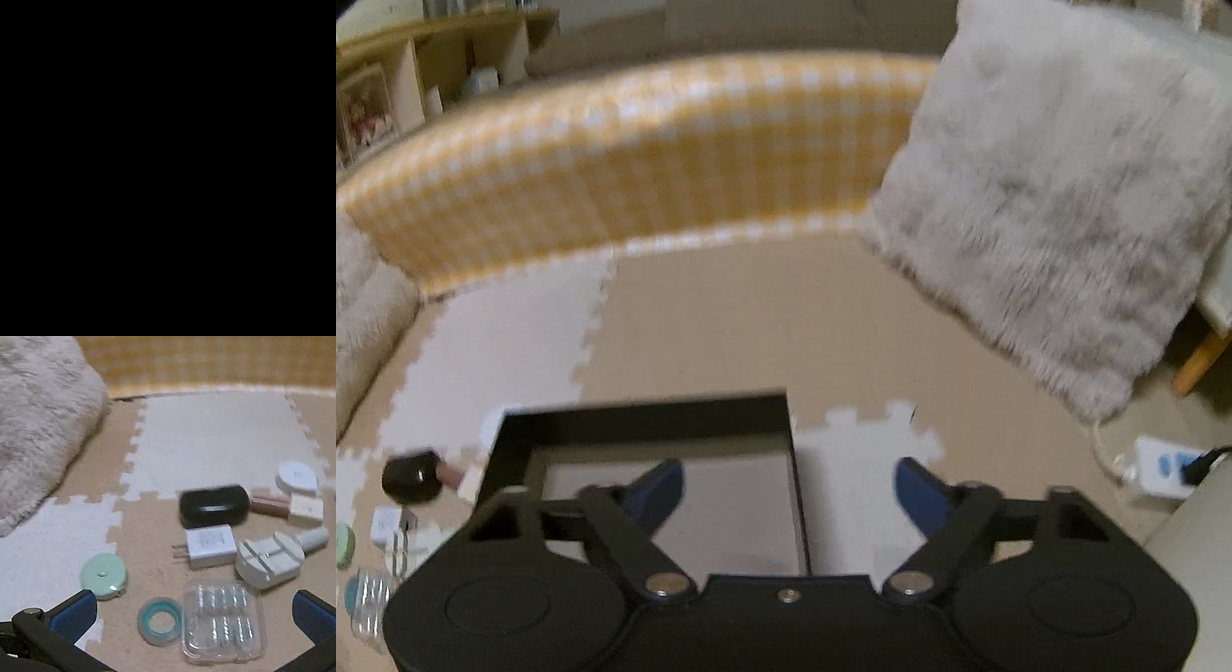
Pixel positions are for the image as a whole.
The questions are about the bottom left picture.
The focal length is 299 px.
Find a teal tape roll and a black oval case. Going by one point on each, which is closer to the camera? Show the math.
Teal tape roll: pixel (158, 620), depth ≈ 26.1 cm
Black oval case: pixel (214, 505), depth ≈ 32.0 cm
Depths: 26.1 < 32.0
Closer: teal tape roll
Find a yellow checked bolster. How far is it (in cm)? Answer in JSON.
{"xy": [236, 336], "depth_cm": 44.9}
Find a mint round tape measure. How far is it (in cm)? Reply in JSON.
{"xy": [103, 576], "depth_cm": 28.1}
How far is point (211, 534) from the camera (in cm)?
29.8
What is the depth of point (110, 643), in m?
0.249
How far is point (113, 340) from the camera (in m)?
0.454
